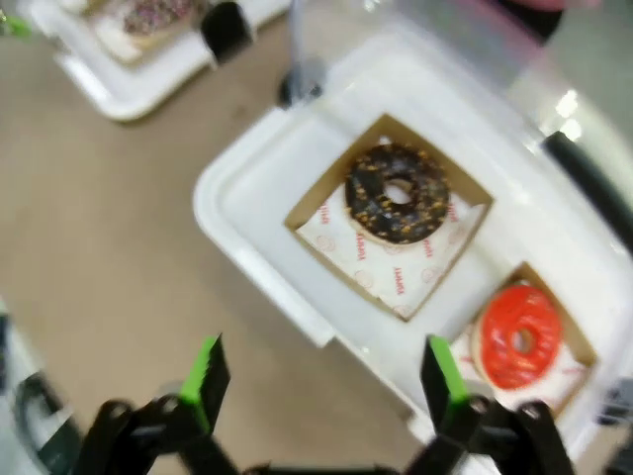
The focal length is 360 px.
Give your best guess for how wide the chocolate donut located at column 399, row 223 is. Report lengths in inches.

3.5 in.

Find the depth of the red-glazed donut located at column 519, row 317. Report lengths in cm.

26.3 cm.

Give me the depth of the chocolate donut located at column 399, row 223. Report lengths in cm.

28.4 cm.

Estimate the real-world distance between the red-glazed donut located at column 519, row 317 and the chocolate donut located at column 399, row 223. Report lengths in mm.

131 mm.

